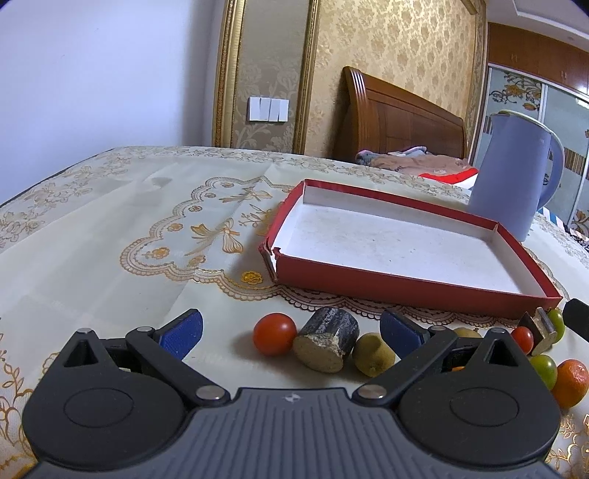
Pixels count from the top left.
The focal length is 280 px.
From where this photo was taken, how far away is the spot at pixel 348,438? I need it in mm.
around 45 mm

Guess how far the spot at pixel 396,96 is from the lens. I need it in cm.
around 131.2 cm

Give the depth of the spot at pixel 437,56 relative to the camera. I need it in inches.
around 59.1 in

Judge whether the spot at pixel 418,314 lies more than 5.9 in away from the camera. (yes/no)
yes

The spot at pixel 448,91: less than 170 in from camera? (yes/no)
yes

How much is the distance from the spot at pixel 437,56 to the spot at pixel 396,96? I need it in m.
around 0.801 m

